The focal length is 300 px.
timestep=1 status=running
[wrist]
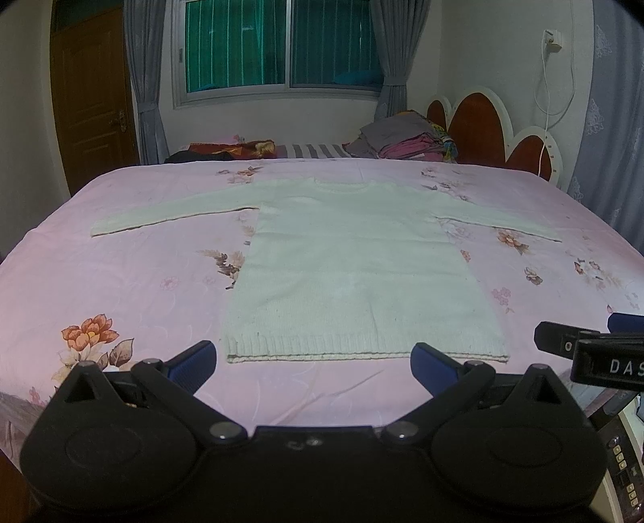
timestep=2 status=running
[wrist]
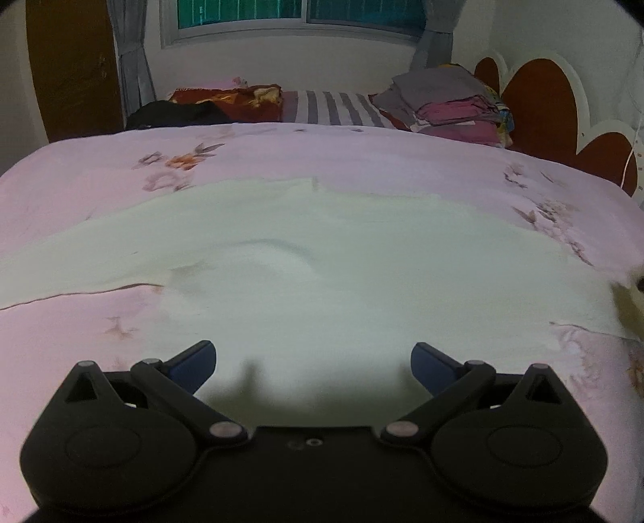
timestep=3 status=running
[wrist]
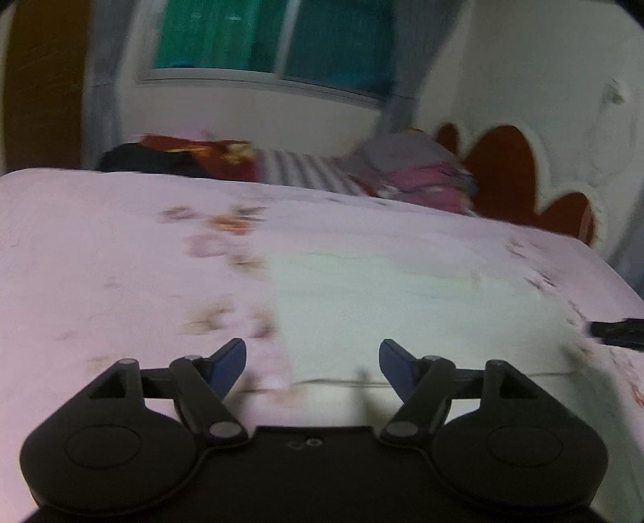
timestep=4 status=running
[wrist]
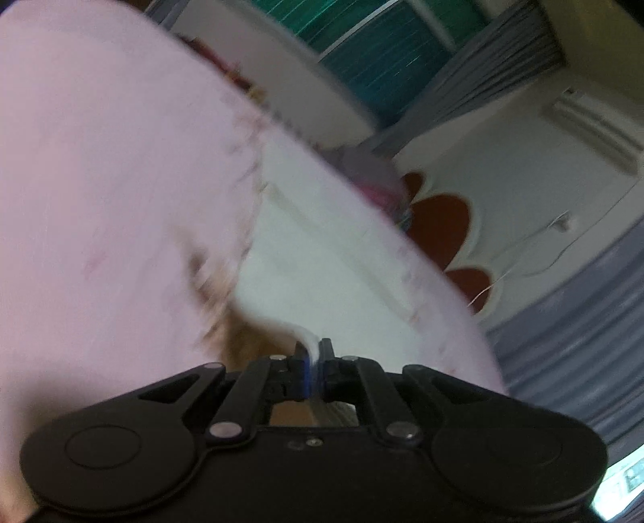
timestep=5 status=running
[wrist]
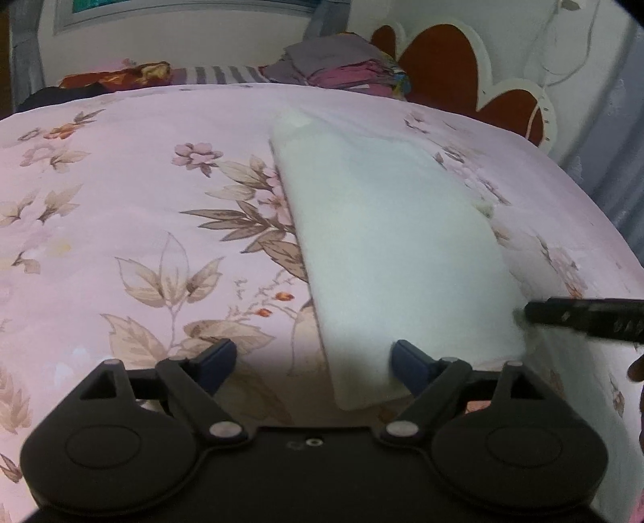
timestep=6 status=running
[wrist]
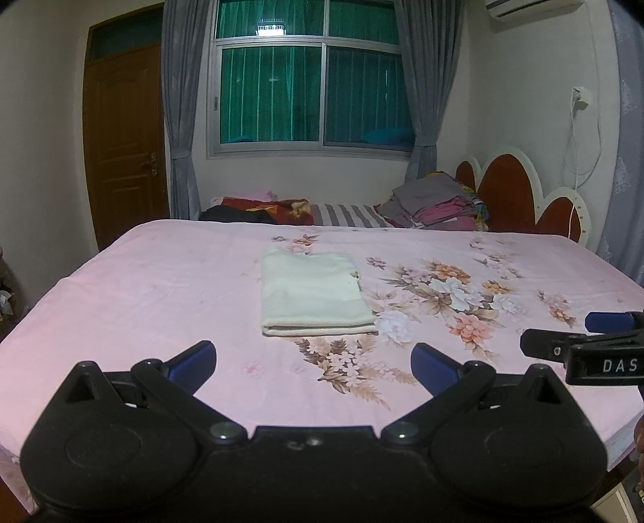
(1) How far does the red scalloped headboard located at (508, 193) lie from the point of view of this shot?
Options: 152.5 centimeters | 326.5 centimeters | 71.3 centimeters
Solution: 152.5 centimeters
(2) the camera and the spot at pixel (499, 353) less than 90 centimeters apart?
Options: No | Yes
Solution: Yes
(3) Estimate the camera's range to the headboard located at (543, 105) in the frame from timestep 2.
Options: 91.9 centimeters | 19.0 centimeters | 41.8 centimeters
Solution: 91.9 centimeters
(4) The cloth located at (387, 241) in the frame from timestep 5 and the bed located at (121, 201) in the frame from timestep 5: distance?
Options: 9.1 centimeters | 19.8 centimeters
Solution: 19.8 centimeters
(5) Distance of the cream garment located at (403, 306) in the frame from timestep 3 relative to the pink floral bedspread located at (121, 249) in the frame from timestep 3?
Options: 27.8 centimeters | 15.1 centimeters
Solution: 27.8 centimeters
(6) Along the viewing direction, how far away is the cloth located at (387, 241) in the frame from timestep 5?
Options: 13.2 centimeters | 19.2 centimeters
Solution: 19.2 centimeters
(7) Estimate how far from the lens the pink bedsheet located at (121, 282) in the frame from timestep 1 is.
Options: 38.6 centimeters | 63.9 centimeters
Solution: 38.6 centimeters
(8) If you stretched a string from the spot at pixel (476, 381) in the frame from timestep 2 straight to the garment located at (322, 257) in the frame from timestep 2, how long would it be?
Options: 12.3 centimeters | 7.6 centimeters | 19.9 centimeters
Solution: 19.9 centimeters
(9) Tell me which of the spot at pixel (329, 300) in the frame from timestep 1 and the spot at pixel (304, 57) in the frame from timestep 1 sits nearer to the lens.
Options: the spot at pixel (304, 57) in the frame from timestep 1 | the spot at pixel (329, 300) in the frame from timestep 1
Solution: the spot at pixel (329, 300) in the frame from timestep 1
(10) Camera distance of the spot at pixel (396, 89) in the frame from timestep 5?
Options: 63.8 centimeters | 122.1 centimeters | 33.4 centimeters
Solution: 122.1 centimeters
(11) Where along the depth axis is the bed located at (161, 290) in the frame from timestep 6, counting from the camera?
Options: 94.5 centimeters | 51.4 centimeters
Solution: 51.4 centimeters
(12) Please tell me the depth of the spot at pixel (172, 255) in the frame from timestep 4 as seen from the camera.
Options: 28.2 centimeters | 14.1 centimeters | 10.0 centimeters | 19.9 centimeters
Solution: 19.9 centimeters
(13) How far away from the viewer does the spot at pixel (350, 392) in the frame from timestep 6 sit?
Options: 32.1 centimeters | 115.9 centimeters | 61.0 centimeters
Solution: 32.1 centimeters
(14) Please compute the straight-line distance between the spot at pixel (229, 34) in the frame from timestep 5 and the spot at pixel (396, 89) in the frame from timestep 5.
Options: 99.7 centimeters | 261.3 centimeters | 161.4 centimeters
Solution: 99.7 centimeters
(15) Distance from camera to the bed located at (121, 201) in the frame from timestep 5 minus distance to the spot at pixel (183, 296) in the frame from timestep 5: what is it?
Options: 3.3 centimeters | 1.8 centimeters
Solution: 3.3 centimeters
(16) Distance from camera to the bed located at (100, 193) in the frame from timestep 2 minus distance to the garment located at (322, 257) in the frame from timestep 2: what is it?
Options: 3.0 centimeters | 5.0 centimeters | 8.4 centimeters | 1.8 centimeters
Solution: 5.0 centimeters
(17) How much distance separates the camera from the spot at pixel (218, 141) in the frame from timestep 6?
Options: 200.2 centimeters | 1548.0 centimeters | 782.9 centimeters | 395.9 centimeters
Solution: 200.2 centimeters
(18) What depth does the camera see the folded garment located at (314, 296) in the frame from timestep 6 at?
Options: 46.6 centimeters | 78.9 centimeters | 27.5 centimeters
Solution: 46.6 centimeters
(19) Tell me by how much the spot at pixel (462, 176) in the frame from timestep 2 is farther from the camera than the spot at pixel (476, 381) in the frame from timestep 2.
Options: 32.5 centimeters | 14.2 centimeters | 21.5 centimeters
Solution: 32.5 centimeters
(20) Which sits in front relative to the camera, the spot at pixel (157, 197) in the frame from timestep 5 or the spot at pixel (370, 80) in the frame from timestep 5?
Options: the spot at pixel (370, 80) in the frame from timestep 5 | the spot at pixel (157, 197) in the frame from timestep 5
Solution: the spot at pixel (157, 197) in the frame from timestep 5
